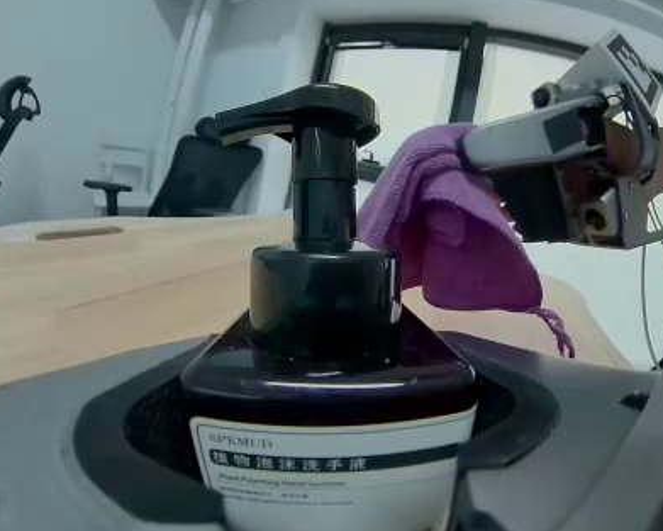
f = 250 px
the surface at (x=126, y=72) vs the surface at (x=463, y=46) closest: the surface at (x=463, y=46)
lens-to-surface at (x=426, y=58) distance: 1.04 m
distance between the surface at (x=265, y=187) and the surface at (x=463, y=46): 1.30 m
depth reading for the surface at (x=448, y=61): 1.00 m
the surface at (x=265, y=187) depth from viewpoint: 1.33 m
